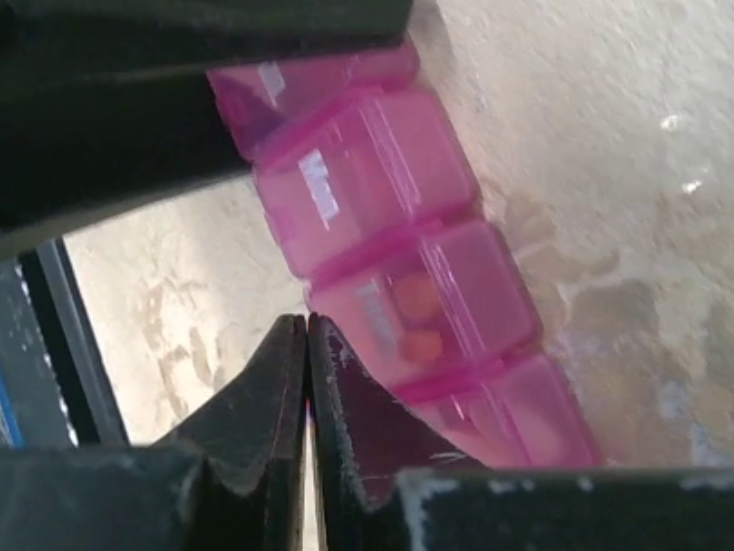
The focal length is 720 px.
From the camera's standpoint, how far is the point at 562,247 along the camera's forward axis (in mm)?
137

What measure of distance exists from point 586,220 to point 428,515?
0.11m

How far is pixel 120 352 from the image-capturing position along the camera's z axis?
0.26m

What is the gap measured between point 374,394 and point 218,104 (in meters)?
0.08

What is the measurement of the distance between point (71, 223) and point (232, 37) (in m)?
0.06

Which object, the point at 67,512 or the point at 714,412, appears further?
the point at 714,412

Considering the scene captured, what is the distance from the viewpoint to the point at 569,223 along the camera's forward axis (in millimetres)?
134

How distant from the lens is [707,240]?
0.12 m

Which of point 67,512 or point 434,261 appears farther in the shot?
point 434,261

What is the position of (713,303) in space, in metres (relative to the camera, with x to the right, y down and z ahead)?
(0.057, 0.005, 0.122)

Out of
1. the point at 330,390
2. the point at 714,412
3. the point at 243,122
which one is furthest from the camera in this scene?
the point at 243,122

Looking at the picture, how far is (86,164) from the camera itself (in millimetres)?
135

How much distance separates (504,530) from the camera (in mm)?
33

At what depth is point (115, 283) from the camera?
0.818 ft

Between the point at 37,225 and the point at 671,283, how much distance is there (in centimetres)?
11.3

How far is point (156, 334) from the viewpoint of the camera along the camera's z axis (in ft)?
0.79

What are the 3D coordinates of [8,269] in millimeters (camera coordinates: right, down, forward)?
(-159, -3, 305)
